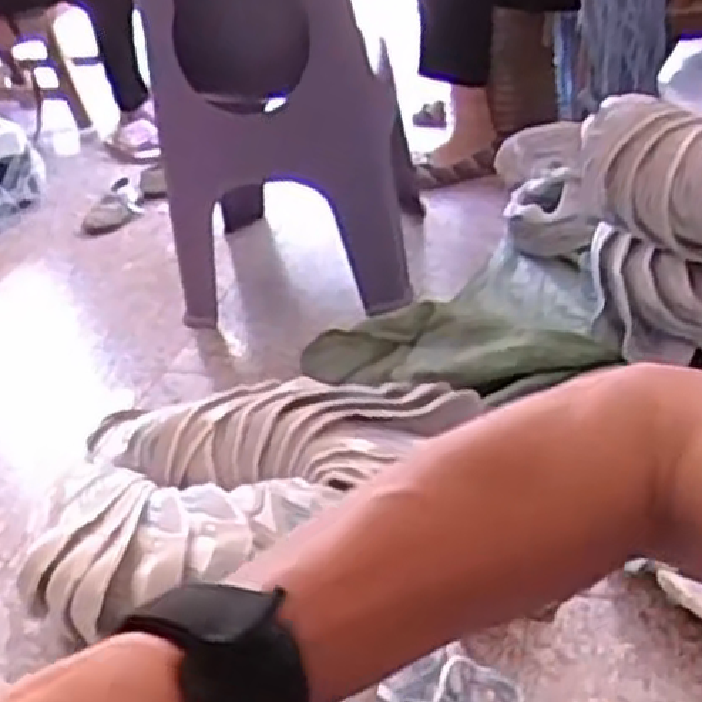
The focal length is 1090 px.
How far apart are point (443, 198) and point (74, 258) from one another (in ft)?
2.125

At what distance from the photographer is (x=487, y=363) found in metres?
1.352

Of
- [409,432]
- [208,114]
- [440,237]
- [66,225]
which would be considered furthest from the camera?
[66,225]

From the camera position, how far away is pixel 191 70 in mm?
1451

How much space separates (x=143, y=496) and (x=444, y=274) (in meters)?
0.842

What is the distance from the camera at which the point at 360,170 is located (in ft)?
5.359

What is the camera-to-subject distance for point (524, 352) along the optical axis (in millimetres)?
1360

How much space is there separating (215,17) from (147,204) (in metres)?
0.667

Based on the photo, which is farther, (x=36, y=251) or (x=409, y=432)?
(x=36, y=251)

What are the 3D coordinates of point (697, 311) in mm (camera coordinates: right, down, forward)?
(417, -48, 1316)

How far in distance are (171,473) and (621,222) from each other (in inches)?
24.55

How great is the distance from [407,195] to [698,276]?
0.652 meters

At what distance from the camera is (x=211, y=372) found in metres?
1.552

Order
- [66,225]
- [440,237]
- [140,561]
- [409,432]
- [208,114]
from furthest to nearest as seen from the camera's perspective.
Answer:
[66,225], [440,237], [208,114], [409,432], [140,561]

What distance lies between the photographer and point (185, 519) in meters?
1.047

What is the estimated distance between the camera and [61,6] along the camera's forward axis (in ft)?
7.604

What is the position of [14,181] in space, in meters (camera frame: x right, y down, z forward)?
(-0.642, -0.324, 2.085)

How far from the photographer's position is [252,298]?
1.763 meters

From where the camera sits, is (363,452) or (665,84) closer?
(363,452)

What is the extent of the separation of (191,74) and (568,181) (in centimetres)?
59.4

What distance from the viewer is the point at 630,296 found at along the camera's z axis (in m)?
1.426

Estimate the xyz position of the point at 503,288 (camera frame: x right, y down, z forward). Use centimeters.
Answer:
(23.0, -9.5, 164.9)

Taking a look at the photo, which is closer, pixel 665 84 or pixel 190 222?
pixel 665 84
